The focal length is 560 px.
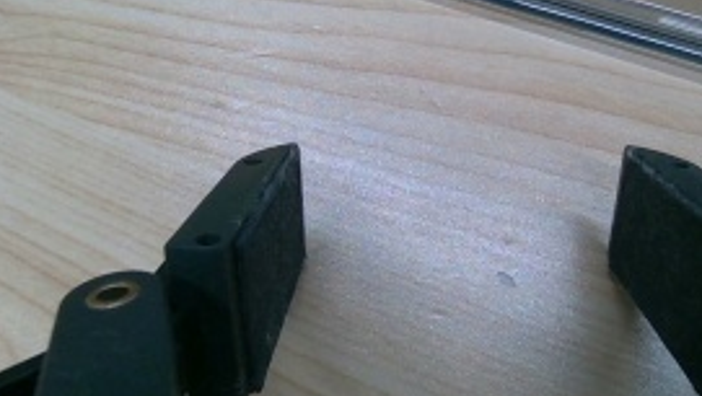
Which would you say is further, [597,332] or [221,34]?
[221,34]

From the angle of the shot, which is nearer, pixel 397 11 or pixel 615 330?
pixel 615 330

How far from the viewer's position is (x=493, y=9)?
12.9 cm

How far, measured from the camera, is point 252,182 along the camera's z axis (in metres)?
0.08

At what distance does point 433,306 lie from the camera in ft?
0.33

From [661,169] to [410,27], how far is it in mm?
70

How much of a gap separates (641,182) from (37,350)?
104 millimetres

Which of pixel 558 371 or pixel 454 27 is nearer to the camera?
pixel 558 371

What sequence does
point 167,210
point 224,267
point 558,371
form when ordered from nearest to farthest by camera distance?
point 224,267 < point 558,371 < point 167,210

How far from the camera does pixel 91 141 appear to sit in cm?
12.3

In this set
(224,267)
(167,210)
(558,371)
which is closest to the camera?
(224,267)

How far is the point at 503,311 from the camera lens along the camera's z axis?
9.8 cm

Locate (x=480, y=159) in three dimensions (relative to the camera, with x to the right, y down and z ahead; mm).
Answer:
(26, -8, 112)

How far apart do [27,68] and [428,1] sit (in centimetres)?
9.3

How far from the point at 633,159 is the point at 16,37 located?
13.7cm

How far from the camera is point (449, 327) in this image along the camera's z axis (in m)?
0.10

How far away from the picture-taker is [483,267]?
102 millimetres

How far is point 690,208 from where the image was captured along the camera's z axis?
0.226ft

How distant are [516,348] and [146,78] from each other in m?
0.10

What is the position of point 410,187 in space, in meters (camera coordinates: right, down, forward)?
(0.012, -0.002, 0.111)

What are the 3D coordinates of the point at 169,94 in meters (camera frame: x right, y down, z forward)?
(-0.039, -0.023, 0.127)

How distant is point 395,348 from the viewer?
0.10 m

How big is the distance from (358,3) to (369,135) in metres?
0.04
